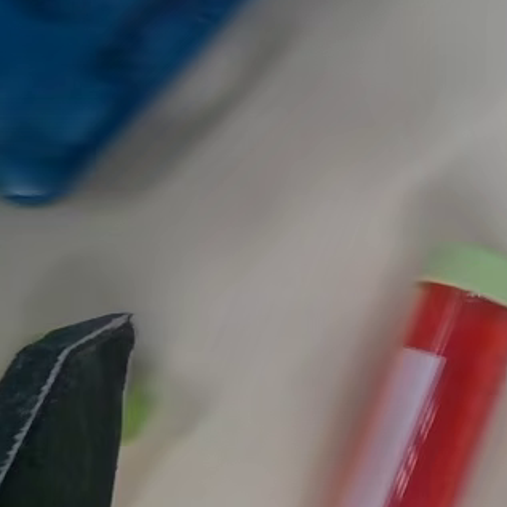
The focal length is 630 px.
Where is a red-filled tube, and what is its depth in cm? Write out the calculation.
Pixel: (480, 298)
Opposite edges: (366, 432), (464, 475)
Size in the image = sqrt((464 - 366)^2 + (475 - 432)^2) = 107 px
Physical size ≈ 2.8 cm
Distance = focal length * physical size / size in the image = 630 * 2.8 / 107 = 16.5 cm
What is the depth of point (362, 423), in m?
0.171
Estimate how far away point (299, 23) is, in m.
0.189
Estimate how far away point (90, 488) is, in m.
0.078
